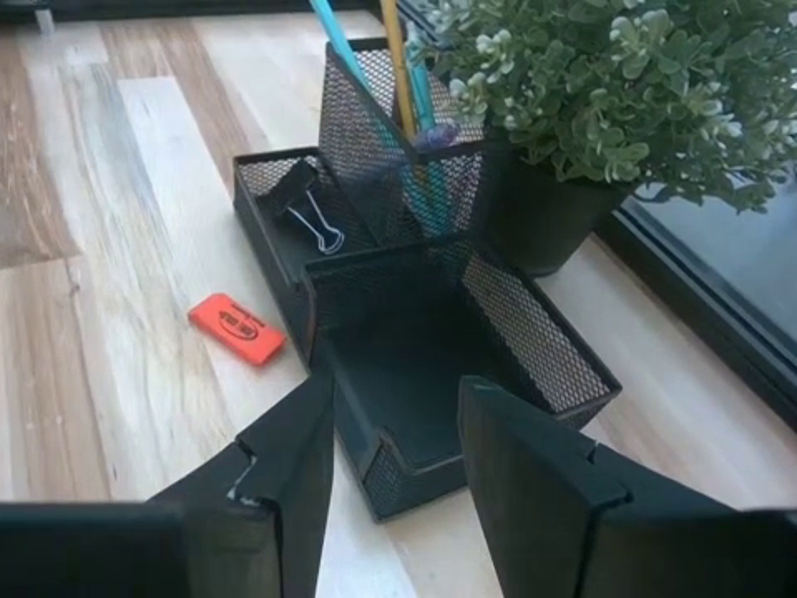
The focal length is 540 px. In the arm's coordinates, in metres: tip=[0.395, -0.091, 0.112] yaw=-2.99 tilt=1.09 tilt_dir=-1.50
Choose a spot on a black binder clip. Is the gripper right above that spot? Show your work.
Black binder clip: pixel (314, 218)
Spot straight below the gripper: (321, 572)
Gap right in the picture ≈ -0.013 m
Gap up in the picture ≈ 0.191 m
Picture right, in the arm's axes = (cos(yaw), sin(yaw)) = (cos(-2.99), sin(-2.99)) = (-0.989, -0.151)
Picture up, in the arm's axes = (-sin(yaw), cos(yaw)) = (0.151, -0.989)
Move = gap right * picture right + gap up * picture up = -0.013 * (-0.989, -0.151) + 0.191 * (0.151, -0.989) = (0.042, -0.187) m
New position = tip + move = (0.395, -0.091) + (0.042, -0.187) = (0.437, -0.278) m
Distance to move = sqrt(0.042^2 + (-0.187)^2) = 0.192 m
Lined up (within 0.02 m)? 0.192 >= 0.02, so no
